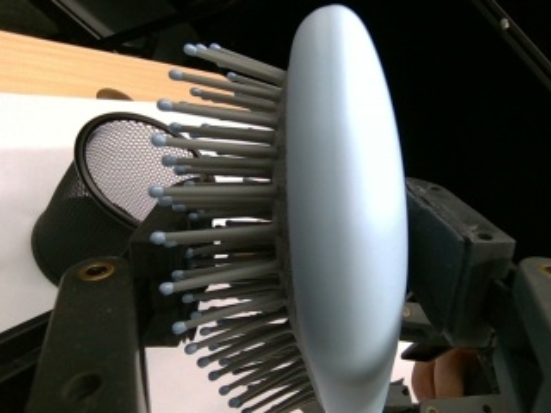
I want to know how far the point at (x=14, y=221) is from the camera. 25.3 cm.
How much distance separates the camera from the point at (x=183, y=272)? 8.1 cm.
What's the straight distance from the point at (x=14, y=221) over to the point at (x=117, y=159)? 7.9 cm.
